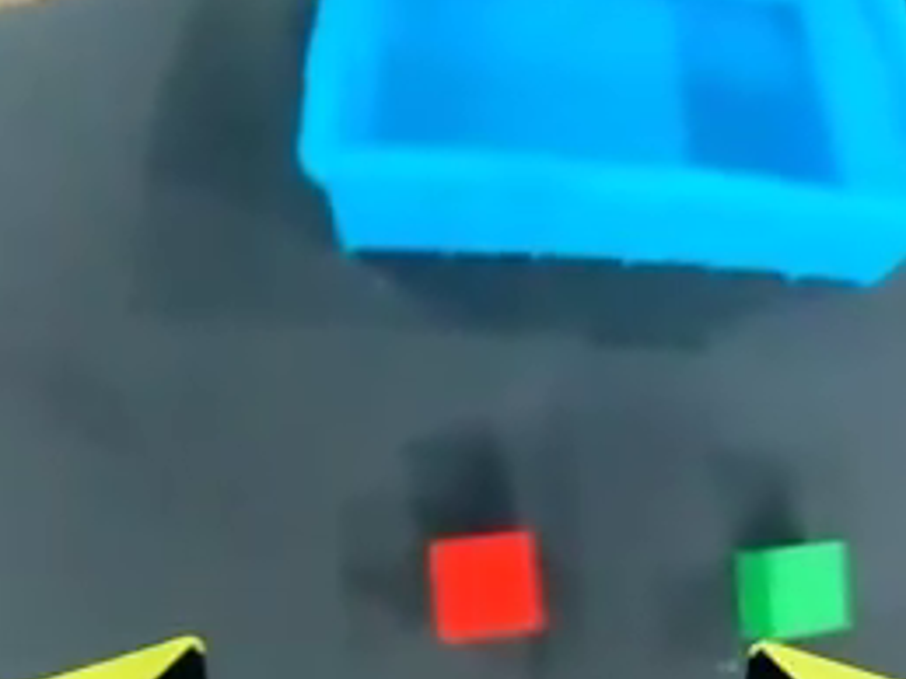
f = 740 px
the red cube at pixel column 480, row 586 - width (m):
0.03
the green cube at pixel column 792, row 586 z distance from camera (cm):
22
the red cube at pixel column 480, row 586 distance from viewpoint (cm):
22
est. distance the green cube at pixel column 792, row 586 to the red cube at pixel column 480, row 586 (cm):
10
